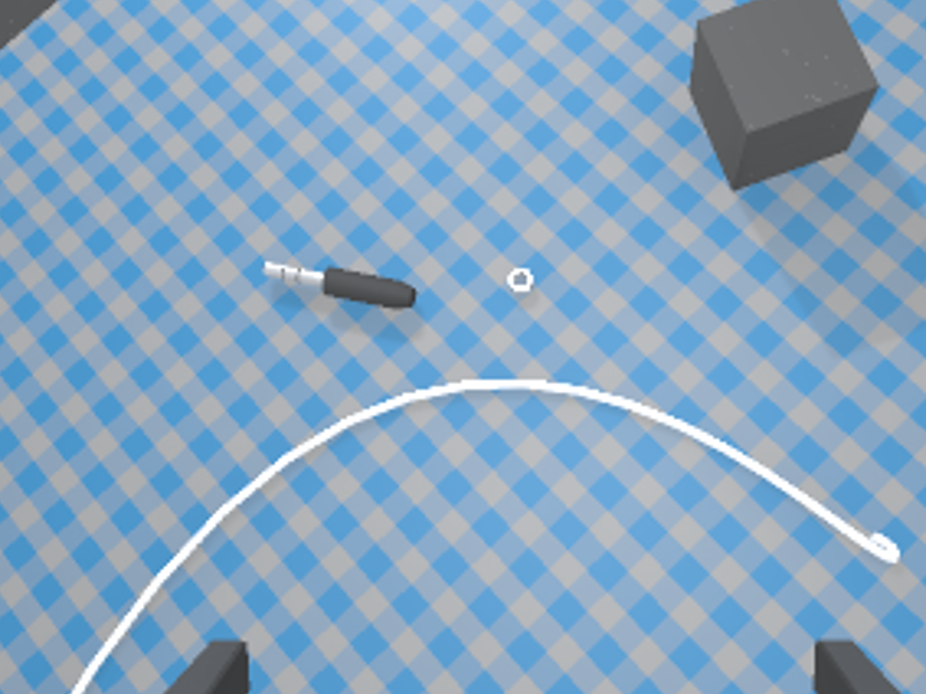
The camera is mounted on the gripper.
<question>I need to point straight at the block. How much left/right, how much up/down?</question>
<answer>Roughly 9.5 centimeters right and 13.3 centimeters up.</answer>
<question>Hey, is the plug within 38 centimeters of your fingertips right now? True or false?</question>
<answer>true</answer>
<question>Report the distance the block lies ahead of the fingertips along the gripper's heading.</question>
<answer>I'd say 19.8 centimeters.</answer>
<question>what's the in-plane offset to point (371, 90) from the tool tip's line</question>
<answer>7.5 centimeters left and 14.3 centimeters up.</answer>
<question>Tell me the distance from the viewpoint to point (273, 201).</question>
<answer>I'd say 40.8 centimeters.</answer>
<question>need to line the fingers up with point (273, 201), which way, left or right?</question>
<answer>Left for point (273, 201).</answer>
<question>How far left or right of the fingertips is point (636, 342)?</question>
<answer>4.5 centimeters right, more or less.</answer>
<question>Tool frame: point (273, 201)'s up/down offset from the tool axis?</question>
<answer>About 9.1 centimeters up.</answer>
